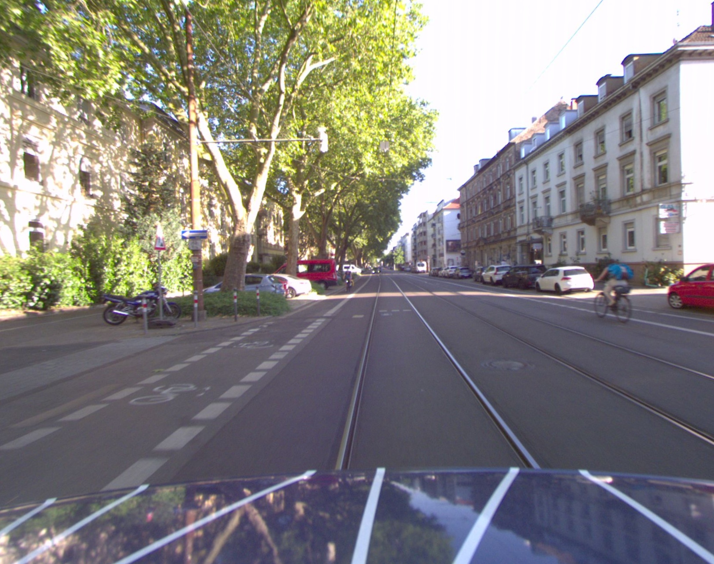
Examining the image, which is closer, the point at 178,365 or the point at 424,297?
the point at 178,365

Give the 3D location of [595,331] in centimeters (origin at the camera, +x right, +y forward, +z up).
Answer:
(577, 913, -118)

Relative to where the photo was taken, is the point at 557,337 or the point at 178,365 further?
the point at 557,337

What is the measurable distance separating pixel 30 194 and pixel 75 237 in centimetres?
328

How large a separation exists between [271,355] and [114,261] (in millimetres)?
15409

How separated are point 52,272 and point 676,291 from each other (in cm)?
2218

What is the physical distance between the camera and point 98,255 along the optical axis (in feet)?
61.6

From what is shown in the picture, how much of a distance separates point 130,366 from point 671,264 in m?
24.6

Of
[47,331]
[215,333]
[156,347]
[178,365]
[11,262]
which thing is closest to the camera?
[178,365]

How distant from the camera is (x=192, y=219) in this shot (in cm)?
3574

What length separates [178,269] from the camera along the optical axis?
985 inches

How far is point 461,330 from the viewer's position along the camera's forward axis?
32.5ft

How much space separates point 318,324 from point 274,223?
54793 mm

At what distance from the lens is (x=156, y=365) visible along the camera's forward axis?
7885mm

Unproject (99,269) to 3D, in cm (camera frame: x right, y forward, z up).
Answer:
(-1143, 1848, 58)

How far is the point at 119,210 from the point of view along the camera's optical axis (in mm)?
22507

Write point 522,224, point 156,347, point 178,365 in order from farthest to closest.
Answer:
point 522,224 → point 156,347 → point 178,365

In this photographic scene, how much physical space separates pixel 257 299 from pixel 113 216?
17162 millimetres

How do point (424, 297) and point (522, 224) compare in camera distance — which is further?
point (522, 224)

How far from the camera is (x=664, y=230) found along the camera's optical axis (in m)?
19.4

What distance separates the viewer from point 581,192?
97.3 feet

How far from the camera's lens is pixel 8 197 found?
59.7 feet

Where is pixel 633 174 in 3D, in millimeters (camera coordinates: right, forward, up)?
(17422, 23407, 6731)
